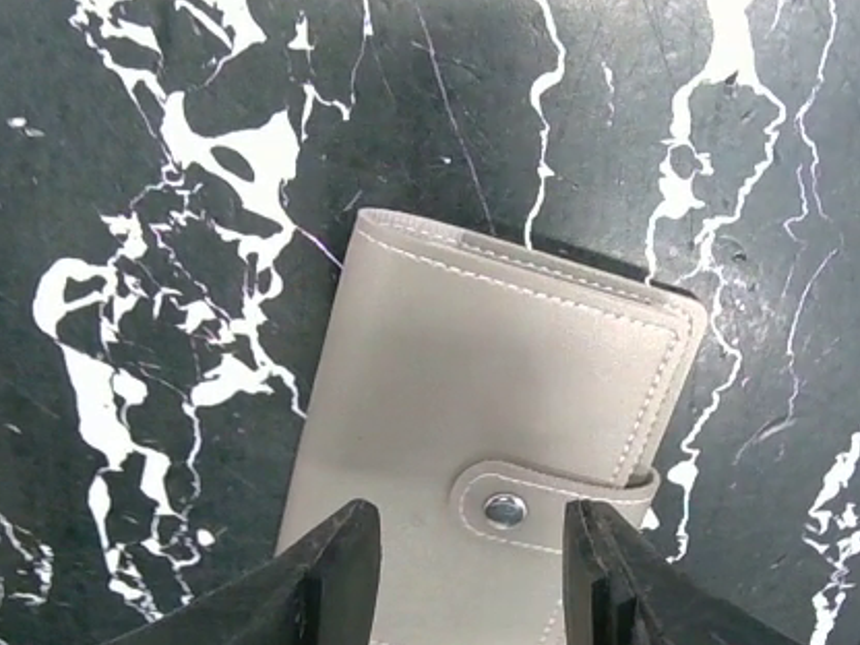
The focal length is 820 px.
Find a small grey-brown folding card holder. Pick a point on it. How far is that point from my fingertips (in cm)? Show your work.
Where the fingertips would meet: at (469, 515), depth ≈ 14.9 cm
Small grey-brown folding card holder: at (501, 379), depth ≈ 17.8 cm
Forward = object depth - fingertip depth = 17.8 - 14.9 = 2.9 cm
Right of the fingertips ≈ 0.5 cm
Down from the fingertips ≈ -2.6 cm
Distance = √(forward² + right² + down²) = √(2.9² + 0.5² + (-2.6)²) = 3.9 cm
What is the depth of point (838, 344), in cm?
19.1
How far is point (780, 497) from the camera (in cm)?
20.9
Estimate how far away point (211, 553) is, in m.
0.21
